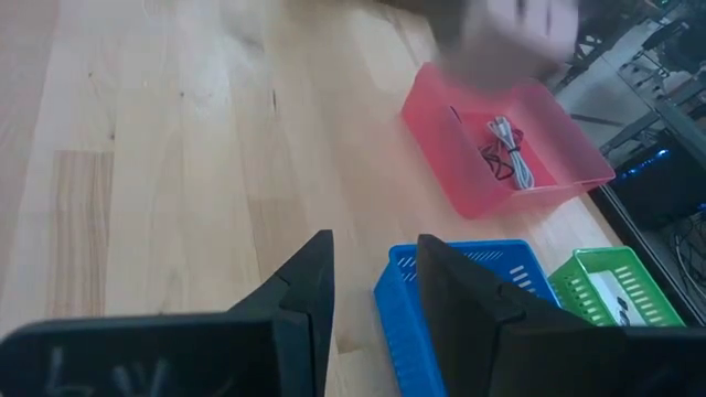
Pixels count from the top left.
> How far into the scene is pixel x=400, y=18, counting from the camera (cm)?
approx. 62.4 cm
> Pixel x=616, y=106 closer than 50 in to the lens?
nope
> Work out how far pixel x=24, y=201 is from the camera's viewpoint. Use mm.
approx. 225 mm
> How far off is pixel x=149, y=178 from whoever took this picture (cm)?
approx. 26.7 cm
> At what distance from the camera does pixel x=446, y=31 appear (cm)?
approx. 15.4 cm
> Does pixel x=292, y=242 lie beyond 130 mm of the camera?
yep
